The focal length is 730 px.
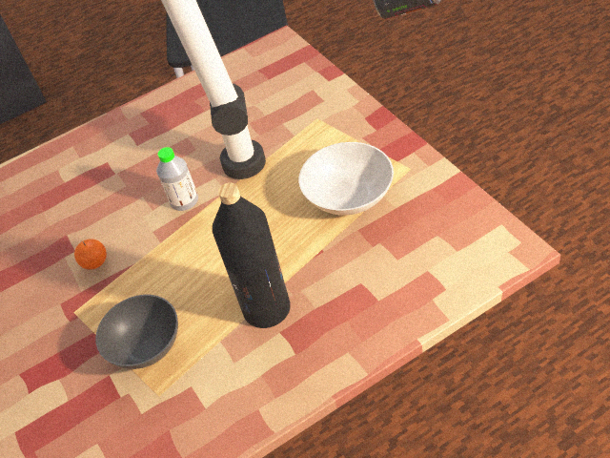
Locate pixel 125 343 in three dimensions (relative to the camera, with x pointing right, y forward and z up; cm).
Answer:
(-32.2, 131.3, -20.6)

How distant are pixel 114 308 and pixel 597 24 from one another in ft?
8.376

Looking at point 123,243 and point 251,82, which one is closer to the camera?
point 123,243

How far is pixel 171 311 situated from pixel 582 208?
164.7 centimetres

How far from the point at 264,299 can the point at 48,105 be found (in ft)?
7.832

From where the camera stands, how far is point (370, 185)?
147.7cm

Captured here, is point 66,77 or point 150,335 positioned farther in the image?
point 66,77

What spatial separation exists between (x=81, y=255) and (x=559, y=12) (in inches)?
98.98

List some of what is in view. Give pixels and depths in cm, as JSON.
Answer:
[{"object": "bottle", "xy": [176, 180], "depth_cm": 145.3}]

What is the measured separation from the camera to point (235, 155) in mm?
1520

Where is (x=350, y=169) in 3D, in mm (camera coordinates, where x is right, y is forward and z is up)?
(93, 1504, 122)

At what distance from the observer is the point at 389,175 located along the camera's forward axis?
1.433 meters

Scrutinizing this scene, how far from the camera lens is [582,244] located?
7.708ft

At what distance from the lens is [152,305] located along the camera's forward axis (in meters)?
1.325

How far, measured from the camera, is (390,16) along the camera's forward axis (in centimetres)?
133.9

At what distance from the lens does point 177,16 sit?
126.5cm

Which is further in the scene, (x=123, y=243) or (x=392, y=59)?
(x=392, y=59)

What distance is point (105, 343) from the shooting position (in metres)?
1.286
